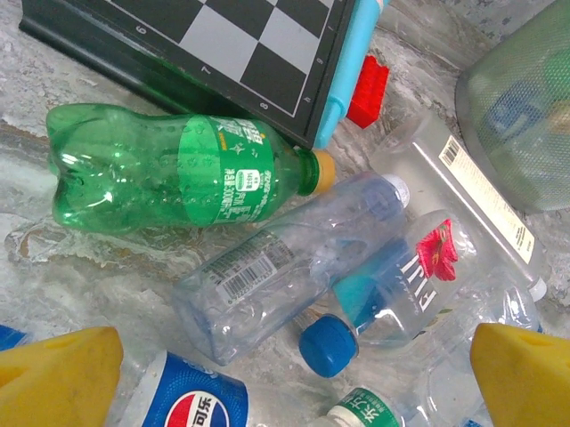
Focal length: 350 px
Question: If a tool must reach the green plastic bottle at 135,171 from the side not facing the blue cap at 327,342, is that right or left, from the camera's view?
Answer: Left.

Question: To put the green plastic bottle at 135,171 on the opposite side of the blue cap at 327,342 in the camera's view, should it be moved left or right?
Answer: Right.

